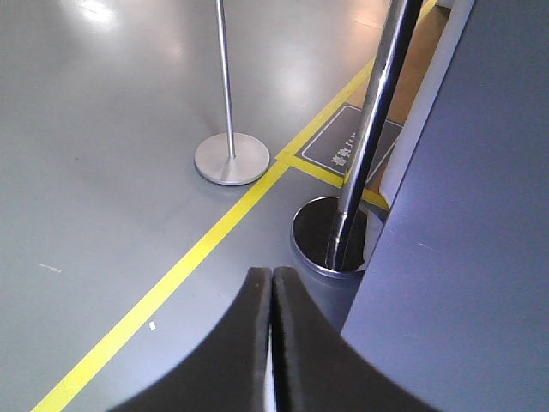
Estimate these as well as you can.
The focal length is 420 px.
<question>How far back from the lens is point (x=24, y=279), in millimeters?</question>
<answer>1176</answer>
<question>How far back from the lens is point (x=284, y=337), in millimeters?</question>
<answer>85</answer>
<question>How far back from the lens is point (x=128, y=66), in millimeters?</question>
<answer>2016</answer>
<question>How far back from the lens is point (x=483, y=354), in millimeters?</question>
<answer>684</answer>
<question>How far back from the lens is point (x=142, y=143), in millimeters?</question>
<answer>1623</answer>
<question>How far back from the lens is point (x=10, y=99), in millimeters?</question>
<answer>1764</answer>
